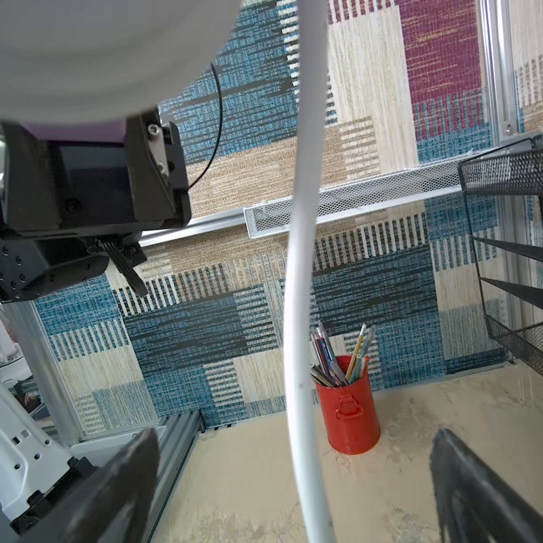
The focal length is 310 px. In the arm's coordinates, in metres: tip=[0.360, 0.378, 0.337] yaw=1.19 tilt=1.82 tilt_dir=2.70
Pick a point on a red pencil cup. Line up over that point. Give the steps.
Red pencil cup: at (348, 402)
Spot straight below the gripper: (298, 443)
Error right in the picture ≈ 0.028 m
Error up in the picture ≈ 0.345 m
Picture right, in the arm's axes = (cos(yaw), sin(yaw)) = (cos(1.19), sin(1.19)) = (0.372, 0.928)
Picture up, in the arm's axes = (-sin(yaw), cos(yaw)) = (-0.928, 0.372)
Move = error right · picture right + error up · picture up = 0.028 · (0.372, 0.928) + 0.345 · (-0.928, 0.372) = (-0.310, 0.154) m
Goal = tip + move = (0.360, 0.378) + (-0.310, 0.154) = (0.050, 0.532) m
Length of the move = √((-0.310)² + 0.154²) = 0.346 m
Lined up before the move (within 0.02 m)? 0.346 ≥ 0.02, so no
